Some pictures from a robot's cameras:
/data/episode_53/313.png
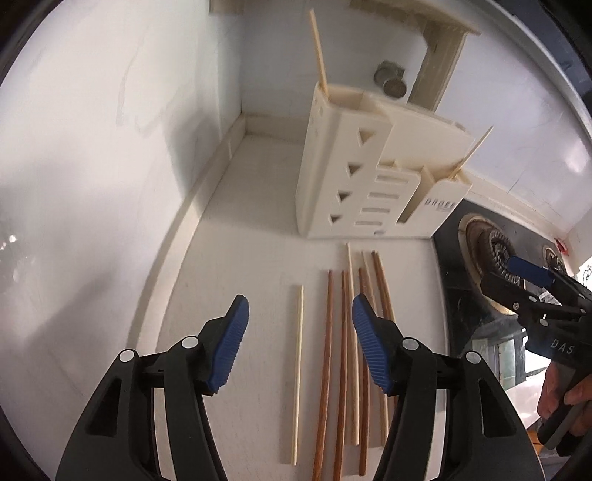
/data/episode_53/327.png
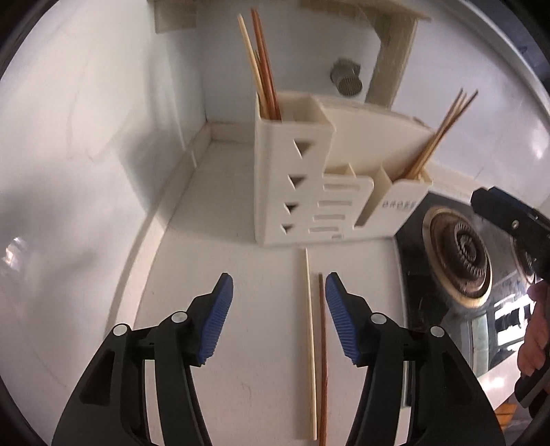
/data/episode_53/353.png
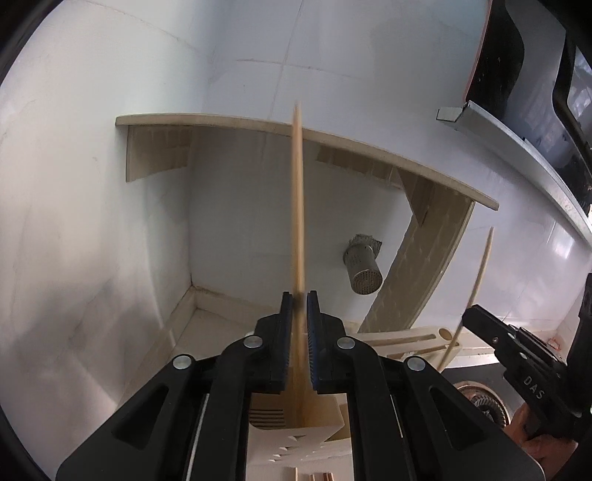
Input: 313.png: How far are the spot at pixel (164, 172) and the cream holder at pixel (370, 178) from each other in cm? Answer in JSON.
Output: {"value_cm": 20.4}
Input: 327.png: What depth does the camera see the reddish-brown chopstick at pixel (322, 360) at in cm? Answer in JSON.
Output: {"value_cm": 19.3}
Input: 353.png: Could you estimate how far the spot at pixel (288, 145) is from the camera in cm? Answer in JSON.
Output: {"value_cm": 24.6}
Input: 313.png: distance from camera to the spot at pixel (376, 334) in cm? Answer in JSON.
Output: {"value_cm": 8.4}
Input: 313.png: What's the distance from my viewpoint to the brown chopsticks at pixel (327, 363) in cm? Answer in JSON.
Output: {"value_cm": 20.6}
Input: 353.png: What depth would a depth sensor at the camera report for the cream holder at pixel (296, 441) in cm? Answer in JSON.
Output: {"value_cm": 10.7}
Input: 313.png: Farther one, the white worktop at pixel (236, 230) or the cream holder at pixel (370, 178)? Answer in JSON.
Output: {"value": "white worktop"}
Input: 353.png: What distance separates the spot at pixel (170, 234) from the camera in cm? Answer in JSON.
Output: {"value_cm": 25.3}
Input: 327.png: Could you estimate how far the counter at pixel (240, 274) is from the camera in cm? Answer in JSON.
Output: {"value_cm": 24.7}
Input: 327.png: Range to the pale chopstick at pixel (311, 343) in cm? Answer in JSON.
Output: {"value_cm": 20.3}
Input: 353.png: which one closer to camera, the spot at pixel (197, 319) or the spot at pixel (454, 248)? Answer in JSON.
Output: {"value": "spot at pixel (454, 248)"}
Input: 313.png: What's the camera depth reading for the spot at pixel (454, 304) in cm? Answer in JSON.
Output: {"value_cm": 25.3}
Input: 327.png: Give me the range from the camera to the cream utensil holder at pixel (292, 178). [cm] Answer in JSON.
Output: {"value_cm": 18.1}
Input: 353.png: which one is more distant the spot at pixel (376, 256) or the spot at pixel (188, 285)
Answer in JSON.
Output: {"value": "spot at pixel (188, 285)"}
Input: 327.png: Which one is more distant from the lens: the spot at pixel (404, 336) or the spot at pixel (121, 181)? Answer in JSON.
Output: {"value": "spot at pixel (121, 181)"}
